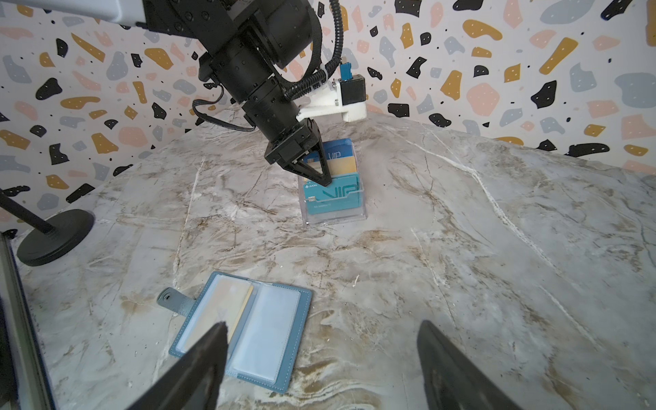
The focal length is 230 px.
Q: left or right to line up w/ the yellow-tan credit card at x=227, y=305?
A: Left.
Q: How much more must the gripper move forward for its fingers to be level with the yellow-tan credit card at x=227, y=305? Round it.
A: 0.15 metres.
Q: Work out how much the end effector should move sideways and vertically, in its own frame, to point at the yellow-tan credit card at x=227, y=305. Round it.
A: 0.12 metres to the left, 0.16 metres down.
